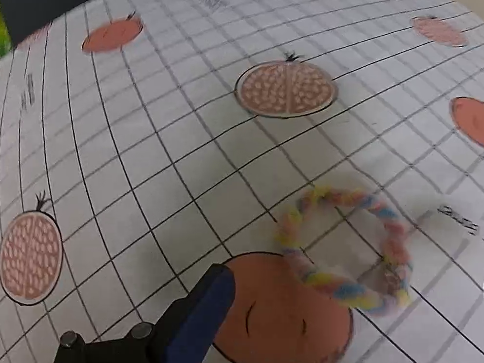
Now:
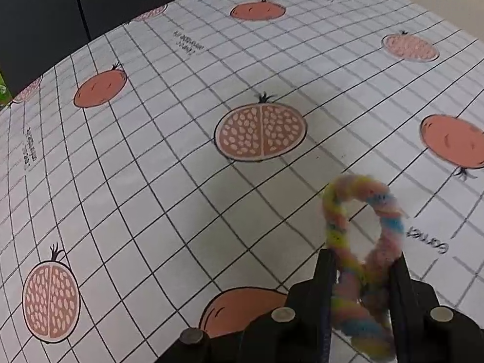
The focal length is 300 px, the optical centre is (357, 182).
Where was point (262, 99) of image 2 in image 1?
[289, 58]
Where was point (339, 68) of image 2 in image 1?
[369, 40]
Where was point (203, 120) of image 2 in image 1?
[224, 72]
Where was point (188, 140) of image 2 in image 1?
[206, 90]
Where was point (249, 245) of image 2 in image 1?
[268, 206]
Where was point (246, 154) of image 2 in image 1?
[270, 109]
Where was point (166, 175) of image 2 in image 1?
[177, 124]
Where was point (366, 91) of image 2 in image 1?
[396, 65]
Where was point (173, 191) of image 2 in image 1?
[184, 141]
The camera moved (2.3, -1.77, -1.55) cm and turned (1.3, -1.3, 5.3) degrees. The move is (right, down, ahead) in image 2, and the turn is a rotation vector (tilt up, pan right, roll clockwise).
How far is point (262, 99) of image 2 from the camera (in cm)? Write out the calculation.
Same point in image 1: (289, 58)
Lens distortion: too large to triangulate
Depth by eye ≈ 23.7 cm
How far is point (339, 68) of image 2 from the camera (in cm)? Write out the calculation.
Same point in image 1: (369, 40)
Lens distortion: too large to triangulate
Depth by eye ≈ 27.9 cm
